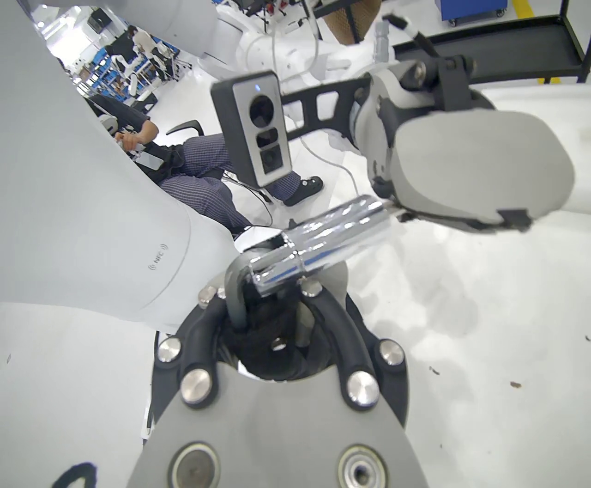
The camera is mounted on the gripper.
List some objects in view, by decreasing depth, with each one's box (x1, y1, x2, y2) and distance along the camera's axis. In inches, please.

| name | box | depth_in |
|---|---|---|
| black shoe | [283, 176, 324, 207] | 49.9 |
| black shoe | [229, 226, 252, 241] | 39.7 |
| brown woven basket | [323, 0, 382, 45] | 37.0 |

